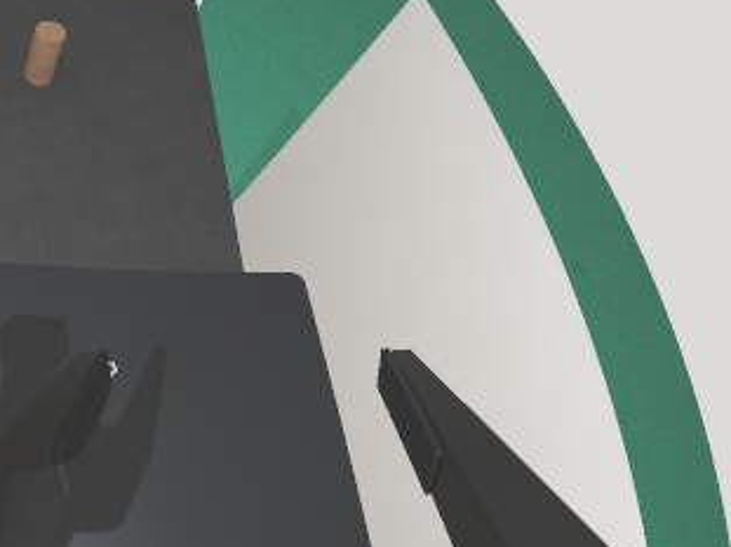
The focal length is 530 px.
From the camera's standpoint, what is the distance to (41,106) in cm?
39.1

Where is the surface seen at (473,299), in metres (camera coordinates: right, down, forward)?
(0.137, 0.035, 0.668)

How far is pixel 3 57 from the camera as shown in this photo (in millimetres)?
380

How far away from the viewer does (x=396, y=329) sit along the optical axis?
2.517 feet

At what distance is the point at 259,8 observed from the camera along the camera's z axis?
2272 mm

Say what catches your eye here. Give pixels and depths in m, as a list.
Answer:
- cylinder (45,52): 0.366 m

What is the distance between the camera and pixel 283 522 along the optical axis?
15.37 inches

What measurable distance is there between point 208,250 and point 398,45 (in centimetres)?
49.6

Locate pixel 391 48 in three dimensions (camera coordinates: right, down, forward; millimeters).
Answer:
(51, -345, 781)

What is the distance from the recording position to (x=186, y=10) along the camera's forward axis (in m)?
0.575

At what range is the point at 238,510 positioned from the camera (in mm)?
371

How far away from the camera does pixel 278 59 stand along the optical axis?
7.095ft

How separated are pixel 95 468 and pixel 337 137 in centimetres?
68.8
